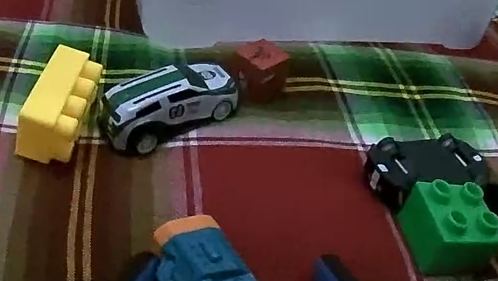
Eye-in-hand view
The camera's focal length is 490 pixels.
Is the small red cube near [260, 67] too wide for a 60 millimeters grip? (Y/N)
N

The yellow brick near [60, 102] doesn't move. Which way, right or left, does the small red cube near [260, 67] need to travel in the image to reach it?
left

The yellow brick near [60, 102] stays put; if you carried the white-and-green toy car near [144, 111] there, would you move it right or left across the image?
left

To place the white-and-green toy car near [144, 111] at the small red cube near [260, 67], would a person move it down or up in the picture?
up

